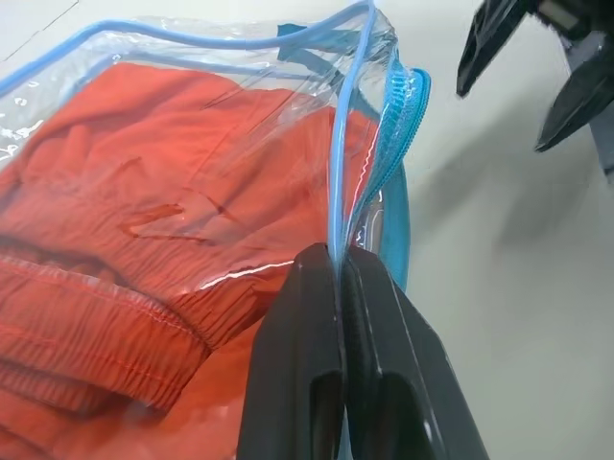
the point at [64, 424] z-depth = 0.11 m
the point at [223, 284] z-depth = 0.12 m
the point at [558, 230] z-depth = 0.18 m
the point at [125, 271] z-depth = 0.13 m
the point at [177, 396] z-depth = 0.11 m
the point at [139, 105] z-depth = 0.19 m
